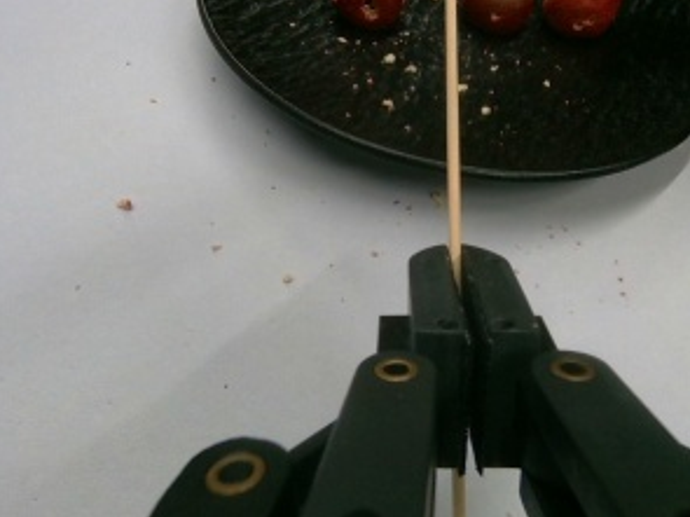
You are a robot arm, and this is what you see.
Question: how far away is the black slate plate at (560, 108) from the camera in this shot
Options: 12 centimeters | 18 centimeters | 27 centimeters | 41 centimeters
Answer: 18 centimeters

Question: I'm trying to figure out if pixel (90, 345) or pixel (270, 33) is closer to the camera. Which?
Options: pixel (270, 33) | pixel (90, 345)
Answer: pixel (90, 345)

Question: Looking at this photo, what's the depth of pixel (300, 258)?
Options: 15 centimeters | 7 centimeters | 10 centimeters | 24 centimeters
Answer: 15 centimeters

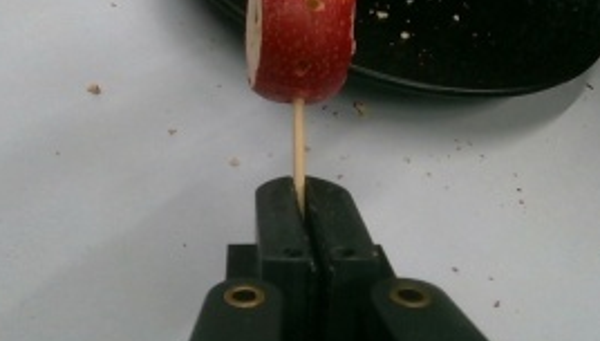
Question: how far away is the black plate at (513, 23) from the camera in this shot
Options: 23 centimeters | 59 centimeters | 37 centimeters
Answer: 23 centimeters

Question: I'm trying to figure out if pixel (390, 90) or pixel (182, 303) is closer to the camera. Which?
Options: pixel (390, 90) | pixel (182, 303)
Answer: pixel (182, 303)

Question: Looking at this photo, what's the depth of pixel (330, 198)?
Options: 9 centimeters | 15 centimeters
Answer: 9 centimeters

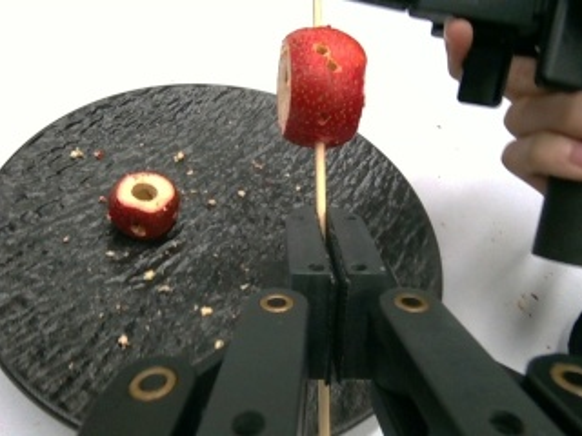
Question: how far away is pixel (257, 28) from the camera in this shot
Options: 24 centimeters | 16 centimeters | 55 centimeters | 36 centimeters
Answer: 36 centimeters

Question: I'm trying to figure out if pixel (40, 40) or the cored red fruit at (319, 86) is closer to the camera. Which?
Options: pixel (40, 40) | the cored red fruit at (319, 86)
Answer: the cored red fruit at (319, 86)

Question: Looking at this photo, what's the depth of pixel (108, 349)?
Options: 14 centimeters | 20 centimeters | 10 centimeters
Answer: 14 centimeters

